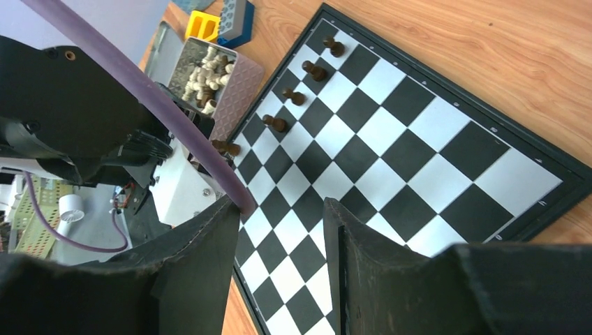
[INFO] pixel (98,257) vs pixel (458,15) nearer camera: pixel (458,15)
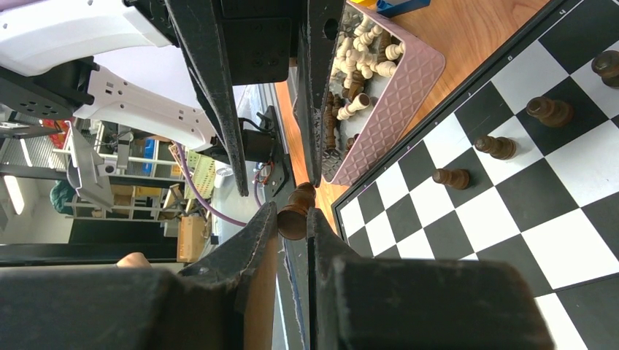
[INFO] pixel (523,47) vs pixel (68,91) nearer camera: pixel (523,47)
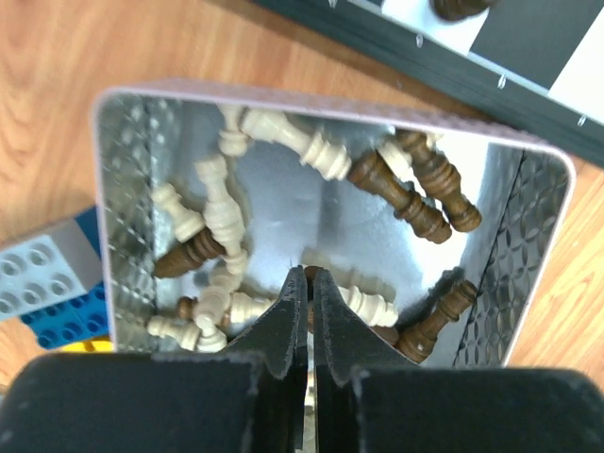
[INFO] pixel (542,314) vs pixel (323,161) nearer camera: pixel (323,161)
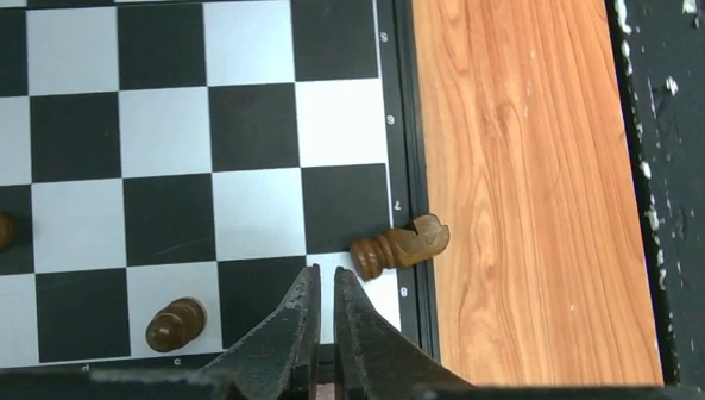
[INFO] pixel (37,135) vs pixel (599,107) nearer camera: pixel (37,135)
